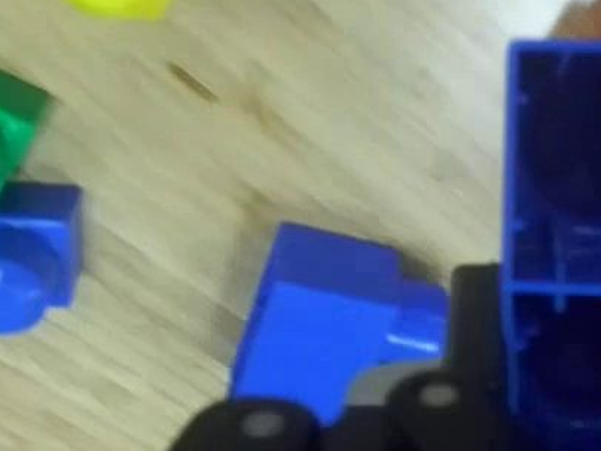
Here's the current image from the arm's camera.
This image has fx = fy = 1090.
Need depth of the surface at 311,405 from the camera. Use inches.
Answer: ~13.7 inches
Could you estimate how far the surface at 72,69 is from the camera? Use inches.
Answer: ~12.6 inches
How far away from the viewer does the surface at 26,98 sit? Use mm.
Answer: ~315 millimetres
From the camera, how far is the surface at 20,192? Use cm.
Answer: ~33.6 centimetres
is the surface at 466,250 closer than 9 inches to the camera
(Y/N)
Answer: N
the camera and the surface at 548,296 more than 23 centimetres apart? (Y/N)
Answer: N
